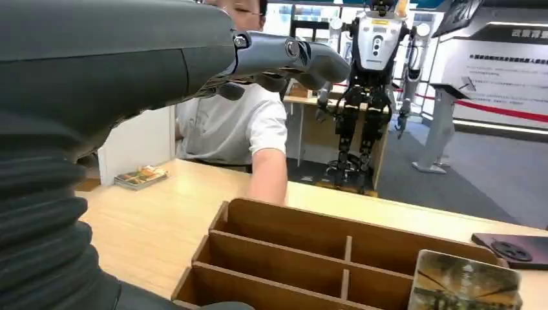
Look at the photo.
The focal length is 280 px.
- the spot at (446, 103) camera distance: 2.94 m
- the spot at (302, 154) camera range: 2.90 m
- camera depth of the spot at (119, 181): 0.50 m
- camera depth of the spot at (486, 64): 5.09 m
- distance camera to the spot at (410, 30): 1.78 m
